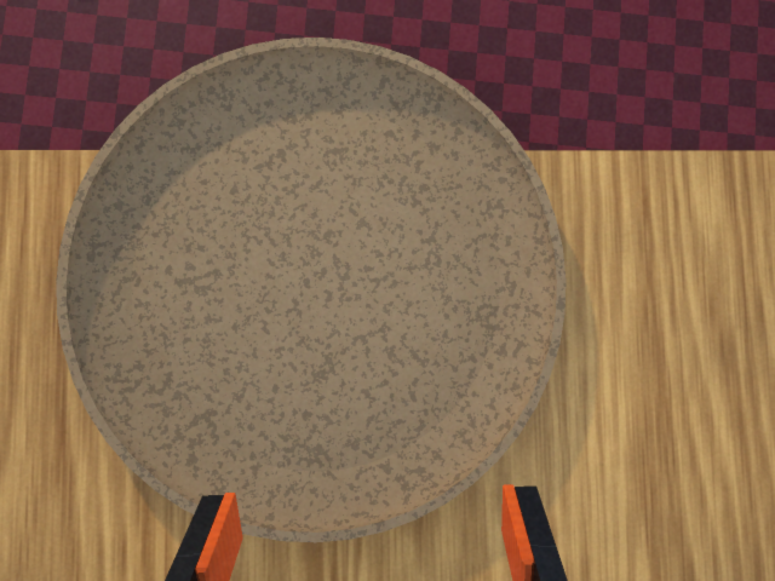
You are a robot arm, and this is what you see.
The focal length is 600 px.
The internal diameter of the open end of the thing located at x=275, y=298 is 16.2 centimetres.
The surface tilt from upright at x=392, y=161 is 90 degrees.
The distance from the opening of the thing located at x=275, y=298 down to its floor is 1.0 centimetres.
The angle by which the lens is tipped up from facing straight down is 5 degrees.
